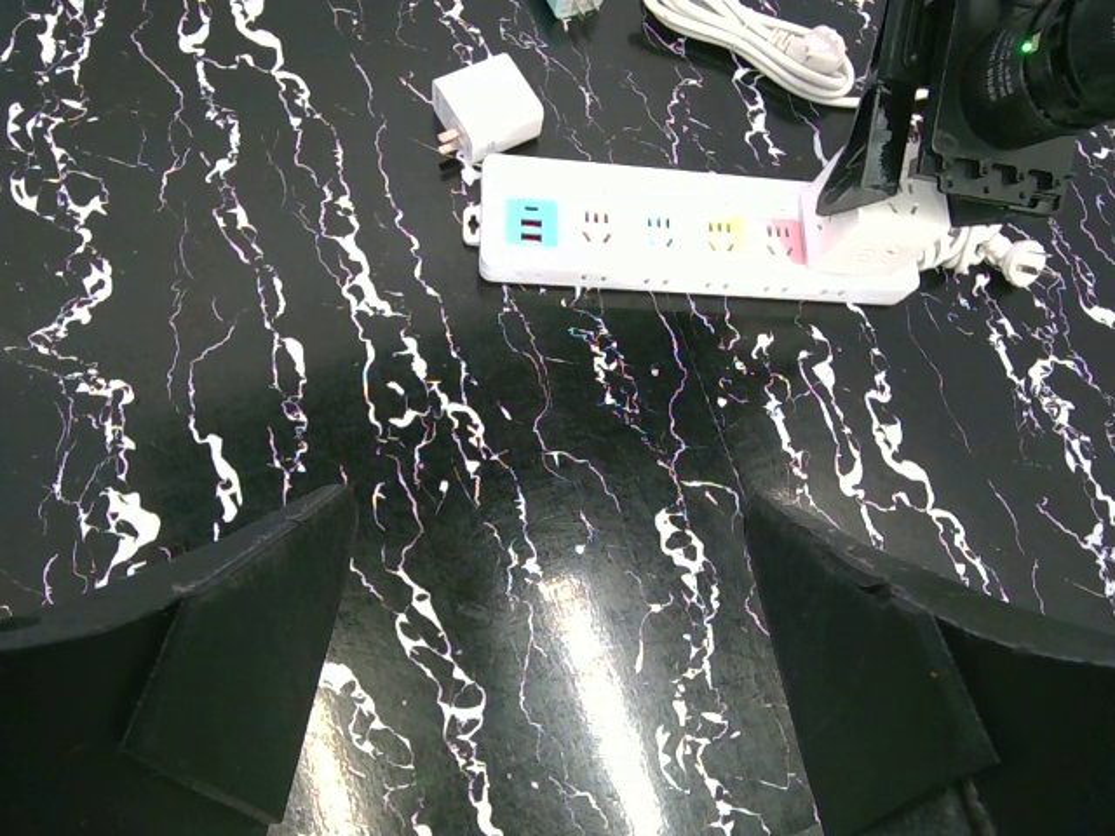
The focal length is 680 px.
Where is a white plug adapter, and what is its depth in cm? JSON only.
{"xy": [485, 105], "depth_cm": 44.3}
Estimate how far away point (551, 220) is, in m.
0.431
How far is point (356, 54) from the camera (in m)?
0.475
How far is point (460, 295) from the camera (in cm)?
44.1
